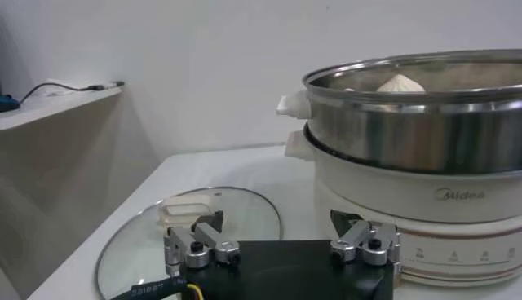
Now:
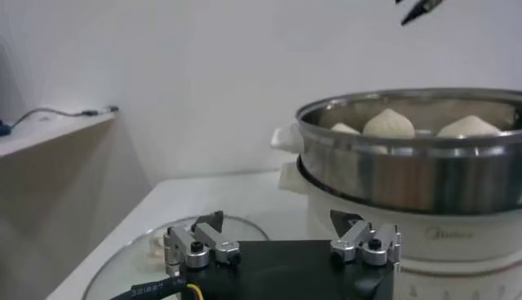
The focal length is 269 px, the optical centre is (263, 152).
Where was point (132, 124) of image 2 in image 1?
[138, 98]
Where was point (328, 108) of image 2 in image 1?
[337, 75]
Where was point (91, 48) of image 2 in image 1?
[93, 20]
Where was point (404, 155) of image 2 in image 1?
[415, 112]
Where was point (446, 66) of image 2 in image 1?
[463, 30]
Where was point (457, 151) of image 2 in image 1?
[471, 106]
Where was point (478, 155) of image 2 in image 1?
[494, 110]
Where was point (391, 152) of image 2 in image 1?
[401, 110]
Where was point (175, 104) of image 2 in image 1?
[181, 77]
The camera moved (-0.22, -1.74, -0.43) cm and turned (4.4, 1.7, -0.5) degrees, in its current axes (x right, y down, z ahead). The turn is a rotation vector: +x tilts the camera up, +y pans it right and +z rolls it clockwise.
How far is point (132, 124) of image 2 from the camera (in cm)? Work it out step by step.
Match in image 1: (138, 98)
Lens distortion: small
Without the rotation = (138, 98) rotated by (-4.4, -1.7, 0.5) degrees = (130, 117)
Shift in y = 117 - 124 = -7 px, too small to triangulate
Depth ≈ 72.8 cm
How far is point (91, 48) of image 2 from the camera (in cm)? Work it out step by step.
Match in image 1: (93, 20)
Lens distortion: small
Without the rotation = (93, 20) rotated by (-4.4, -1.7, 0.5) degrees = (89, 41)
Shift in y = 41 - 48 = -7 px, too small to triangulate
Depth ≈ 66.9 cm
